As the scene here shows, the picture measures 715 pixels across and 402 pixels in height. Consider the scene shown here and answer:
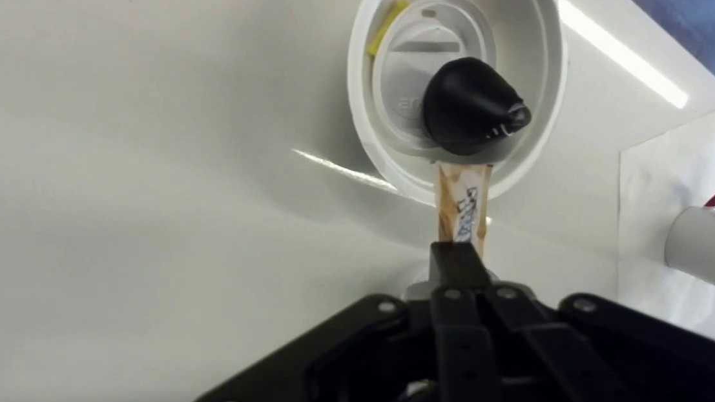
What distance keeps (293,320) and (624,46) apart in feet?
1.120

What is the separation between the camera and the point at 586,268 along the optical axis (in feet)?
1.444

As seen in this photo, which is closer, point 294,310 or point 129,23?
point 129,23

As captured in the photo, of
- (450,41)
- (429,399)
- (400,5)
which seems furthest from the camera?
(450,41)

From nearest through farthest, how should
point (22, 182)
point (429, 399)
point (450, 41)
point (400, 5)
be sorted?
point (429, 399) → point (22, 182) → point (400, 5) → point (450, 41)

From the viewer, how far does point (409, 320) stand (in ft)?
0.401

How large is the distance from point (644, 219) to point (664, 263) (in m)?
0.077

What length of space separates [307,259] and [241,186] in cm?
6.5

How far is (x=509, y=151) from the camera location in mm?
312

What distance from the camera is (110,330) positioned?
26.2 centimetres

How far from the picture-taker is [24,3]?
21.3 centimetres

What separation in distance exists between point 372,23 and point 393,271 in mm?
168

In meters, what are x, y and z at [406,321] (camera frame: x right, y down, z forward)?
(0.013, 0.031, 0.120)

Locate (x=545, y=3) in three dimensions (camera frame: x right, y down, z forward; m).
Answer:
(0.111, -0.117, 0.280)

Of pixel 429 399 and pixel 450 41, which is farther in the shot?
pixel 450 41

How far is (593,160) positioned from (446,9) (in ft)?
0.687

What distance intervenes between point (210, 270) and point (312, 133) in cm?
10.1

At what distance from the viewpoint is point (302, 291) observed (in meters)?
0.309

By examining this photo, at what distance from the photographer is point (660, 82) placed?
0.420 m

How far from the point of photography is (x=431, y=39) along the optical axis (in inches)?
11.41

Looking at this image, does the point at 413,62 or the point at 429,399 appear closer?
the point at 429,399

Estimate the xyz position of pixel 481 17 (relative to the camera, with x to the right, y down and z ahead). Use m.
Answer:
(0.077, -0.113, 0.293)

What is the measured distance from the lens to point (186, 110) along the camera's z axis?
0.253m
